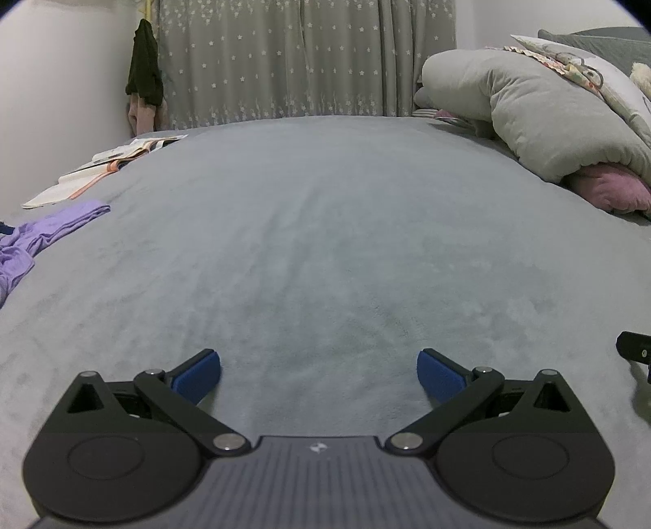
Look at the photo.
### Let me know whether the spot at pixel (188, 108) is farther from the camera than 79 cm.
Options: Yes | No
Yes

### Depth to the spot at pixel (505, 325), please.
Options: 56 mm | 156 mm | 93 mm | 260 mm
156 mm

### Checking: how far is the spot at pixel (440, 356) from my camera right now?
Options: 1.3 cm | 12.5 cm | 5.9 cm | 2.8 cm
12.5 cm

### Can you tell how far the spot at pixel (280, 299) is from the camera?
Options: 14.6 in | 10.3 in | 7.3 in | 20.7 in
7.3 in

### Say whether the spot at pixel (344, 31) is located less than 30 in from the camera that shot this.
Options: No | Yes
No

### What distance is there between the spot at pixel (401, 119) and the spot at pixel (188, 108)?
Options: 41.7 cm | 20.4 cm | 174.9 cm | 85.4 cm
174.9 cm

